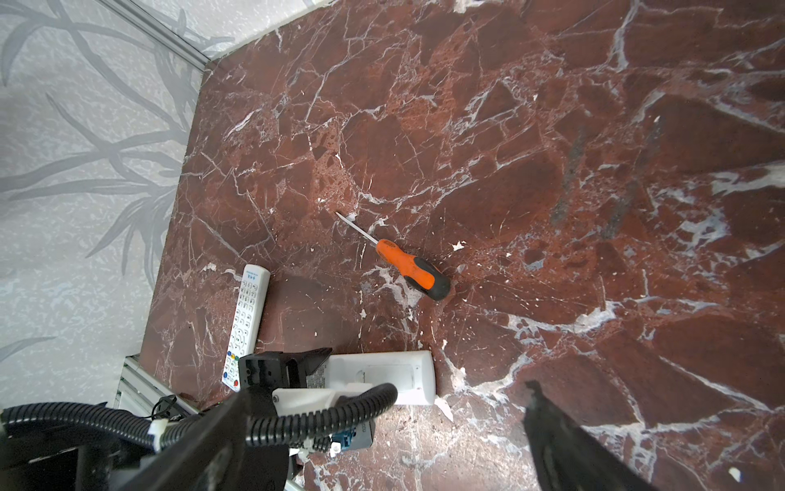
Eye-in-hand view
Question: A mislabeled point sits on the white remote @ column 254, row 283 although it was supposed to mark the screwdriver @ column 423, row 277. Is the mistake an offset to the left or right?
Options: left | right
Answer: left

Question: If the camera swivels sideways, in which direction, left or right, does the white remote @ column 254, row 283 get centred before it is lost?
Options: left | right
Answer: left

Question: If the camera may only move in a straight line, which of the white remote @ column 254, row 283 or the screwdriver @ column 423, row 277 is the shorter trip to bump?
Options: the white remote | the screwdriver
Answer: the screwdriver

